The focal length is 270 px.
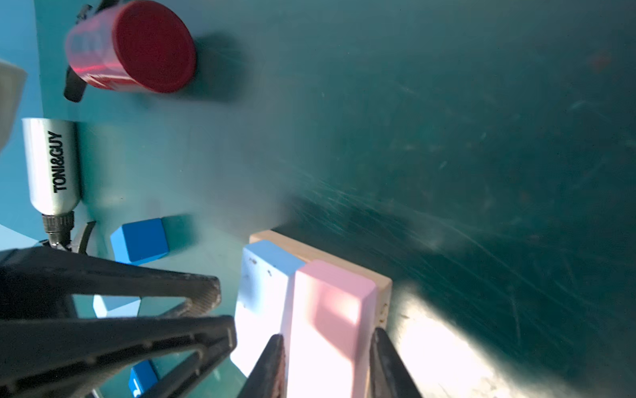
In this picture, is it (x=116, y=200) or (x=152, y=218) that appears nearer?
(x=152, y=218)

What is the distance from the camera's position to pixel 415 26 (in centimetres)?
9.8

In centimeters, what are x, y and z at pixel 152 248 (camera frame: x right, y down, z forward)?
(-13.6, 3.7, 22.3)

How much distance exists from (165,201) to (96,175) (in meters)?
0.18

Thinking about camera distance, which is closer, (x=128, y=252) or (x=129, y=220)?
(x=128, y=252)

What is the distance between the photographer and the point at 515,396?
0.09m

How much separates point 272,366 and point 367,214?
6.6 centimetres

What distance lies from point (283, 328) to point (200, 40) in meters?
0.17

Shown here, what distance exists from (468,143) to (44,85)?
0.63 meters

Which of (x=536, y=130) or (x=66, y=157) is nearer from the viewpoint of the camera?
(x=536, y=130)

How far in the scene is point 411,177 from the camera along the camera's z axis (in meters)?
0.10

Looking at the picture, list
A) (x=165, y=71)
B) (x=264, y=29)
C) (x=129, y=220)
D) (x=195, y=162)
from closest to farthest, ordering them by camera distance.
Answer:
(x=264, y=29) < (x=165, y=71) < (x=195, y=162) < (x=129, y=220)

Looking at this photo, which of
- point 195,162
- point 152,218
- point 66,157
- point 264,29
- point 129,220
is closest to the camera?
point 264,29

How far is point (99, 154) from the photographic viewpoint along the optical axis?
31.2 cm

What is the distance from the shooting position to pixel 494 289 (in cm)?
9.3

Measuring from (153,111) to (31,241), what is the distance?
0.51 metres

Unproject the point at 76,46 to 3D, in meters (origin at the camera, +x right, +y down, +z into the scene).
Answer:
(-0.165, -0.097, 0.183)

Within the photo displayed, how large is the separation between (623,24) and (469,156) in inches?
1.82

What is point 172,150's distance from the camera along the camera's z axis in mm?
213

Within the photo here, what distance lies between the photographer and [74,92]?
0.24m

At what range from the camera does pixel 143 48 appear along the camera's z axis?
0.15 m

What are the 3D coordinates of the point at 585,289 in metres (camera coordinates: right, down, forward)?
(0.078, 0.025, 0.079)

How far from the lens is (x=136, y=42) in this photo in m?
0.15
